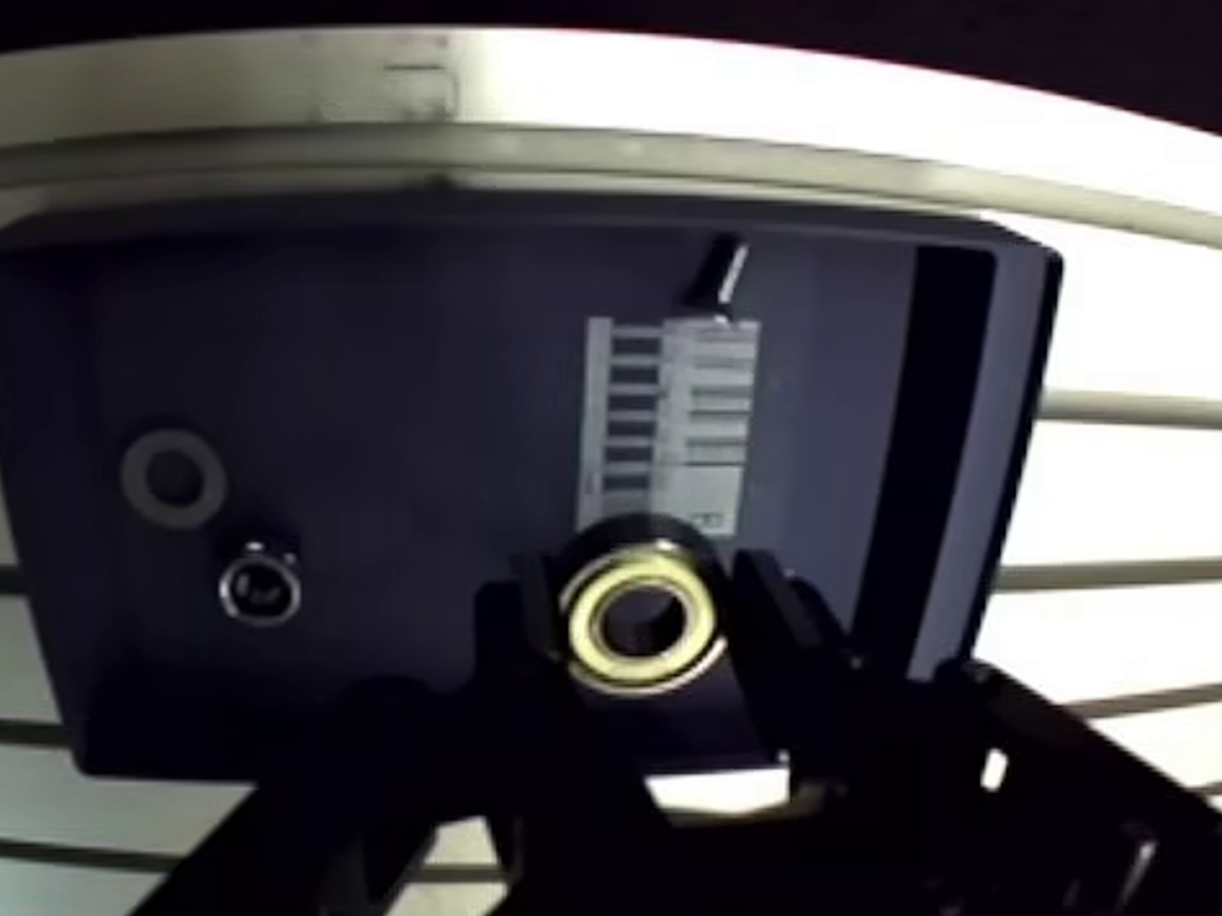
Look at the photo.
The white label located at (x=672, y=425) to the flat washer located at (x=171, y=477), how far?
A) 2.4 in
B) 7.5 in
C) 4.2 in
C
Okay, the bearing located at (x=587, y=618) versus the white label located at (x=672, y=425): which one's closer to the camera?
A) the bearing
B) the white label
A
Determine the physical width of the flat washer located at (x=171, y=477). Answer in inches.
0.9 in
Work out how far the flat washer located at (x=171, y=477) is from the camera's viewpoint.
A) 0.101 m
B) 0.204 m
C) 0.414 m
B
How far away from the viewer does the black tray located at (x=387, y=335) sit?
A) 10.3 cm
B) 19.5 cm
B
